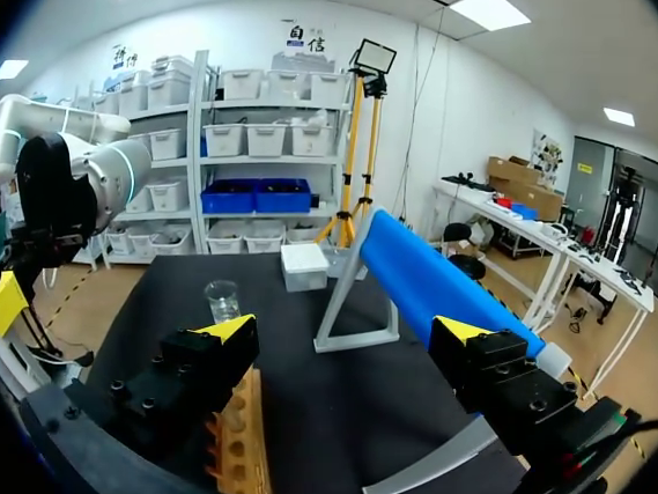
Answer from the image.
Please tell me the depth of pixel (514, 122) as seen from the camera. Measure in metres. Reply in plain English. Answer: Pixel (514, 122) lies at roughly 2.43 m from the camera.
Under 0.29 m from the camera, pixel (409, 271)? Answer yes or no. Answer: Yes.
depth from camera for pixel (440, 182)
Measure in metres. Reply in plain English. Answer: The camera depth at pixel (440, 182) is 2.18 m.
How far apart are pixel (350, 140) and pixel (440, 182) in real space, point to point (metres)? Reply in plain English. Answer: The segment joining pixel (350, 140) and pixel (440, 182) has a length of 1.12 m.
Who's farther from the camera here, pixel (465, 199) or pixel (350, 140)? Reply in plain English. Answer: Looking at pixel (465, 199) and pixel (350, 140), the one further back is pixel (465, 199).
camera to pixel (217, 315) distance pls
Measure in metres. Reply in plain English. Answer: The depth of pixel (217, 315) is 0.42 m.
